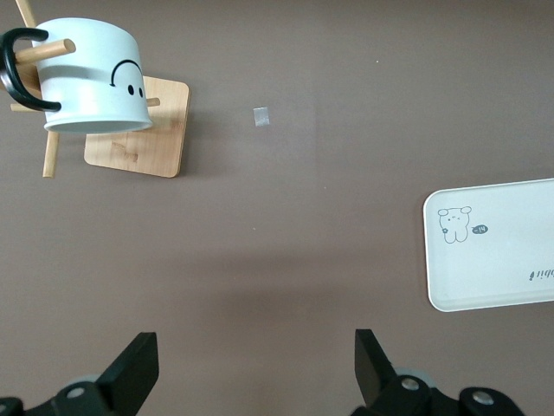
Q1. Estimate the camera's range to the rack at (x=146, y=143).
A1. 56.2 centimetres

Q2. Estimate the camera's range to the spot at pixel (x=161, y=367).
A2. 60.9 centimetres

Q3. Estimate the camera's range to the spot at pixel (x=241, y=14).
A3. 55.4 centimetres

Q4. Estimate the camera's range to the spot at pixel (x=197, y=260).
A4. 59.1 centimetres

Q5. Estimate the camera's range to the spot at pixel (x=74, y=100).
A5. 27.8 centimetres

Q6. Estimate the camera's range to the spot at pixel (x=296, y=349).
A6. 60.8 centimetres

